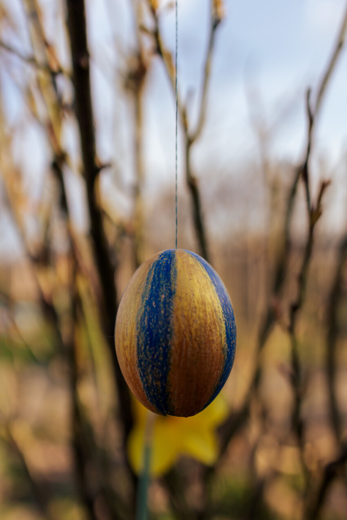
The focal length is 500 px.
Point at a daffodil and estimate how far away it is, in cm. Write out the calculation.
Position in the image: (176, 437)
Edge pixels: (128, 450), (225, 417)
Apparent span = sqrt((225 - 128)^2 + (450 - 417)^2) = 102 px
Real span: about 6.6 cm
Depth = focal length * real span / apparent span = 500 * 6.6 / 102 = 32.4 cm
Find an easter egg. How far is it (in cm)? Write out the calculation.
Position in the image: (175, 333)
Edge pixels: (175, 249), (175, 414)
Apparent span = 414 - 249 = 165 px
Real span: about 6.0 cm
Depth = focal length * real span / apparent span = 500 * 6.0 / 165 = 18.2 cm
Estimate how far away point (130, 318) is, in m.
0.183
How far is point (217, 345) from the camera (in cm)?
18.1
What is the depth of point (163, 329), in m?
0.176
